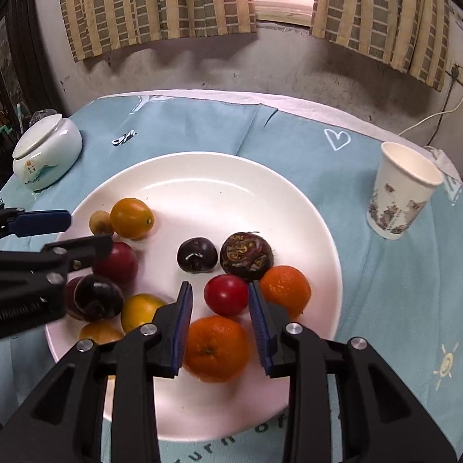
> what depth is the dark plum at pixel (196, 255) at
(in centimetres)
Its depth is about 16.2 cm.
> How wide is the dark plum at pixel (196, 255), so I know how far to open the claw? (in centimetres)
3.2 cm
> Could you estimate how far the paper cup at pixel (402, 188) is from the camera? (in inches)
It's about 5.4 in away.
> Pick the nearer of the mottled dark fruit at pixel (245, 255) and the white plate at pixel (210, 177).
It looks like the mottled dark fruit is nearer.
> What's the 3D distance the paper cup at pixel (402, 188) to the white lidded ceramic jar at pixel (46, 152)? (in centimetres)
That's roughly 42.5 cm.
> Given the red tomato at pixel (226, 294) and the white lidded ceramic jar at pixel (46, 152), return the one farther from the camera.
The white lidded ceramic jar is deeper.
